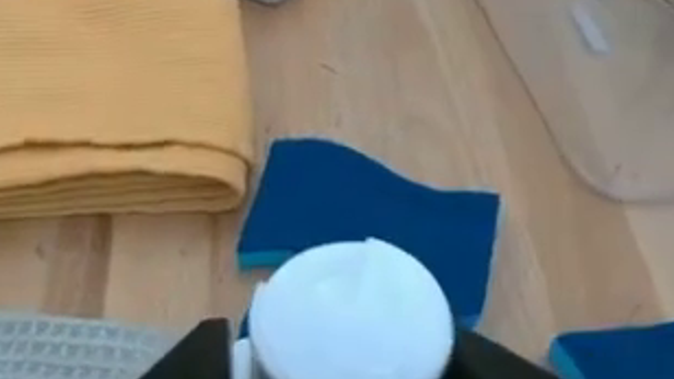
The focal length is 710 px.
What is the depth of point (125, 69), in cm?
34.8
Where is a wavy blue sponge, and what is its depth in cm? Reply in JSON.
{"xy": [329, 196], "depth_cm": 31.4}
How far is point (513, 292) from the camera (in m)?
0.311
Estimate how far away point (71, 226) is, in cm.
32.7
